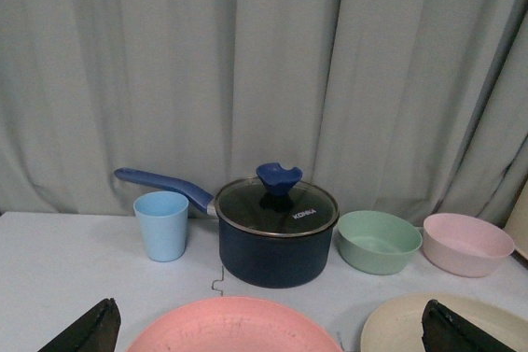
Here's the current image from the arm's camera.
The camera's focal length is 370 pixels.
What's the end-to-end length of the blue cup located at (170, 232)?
about 0.102m
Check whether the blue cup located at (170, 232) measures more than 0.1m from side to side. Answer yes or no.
no
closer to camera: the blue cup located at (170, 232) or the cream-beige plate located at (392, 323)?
the cream-beige plate
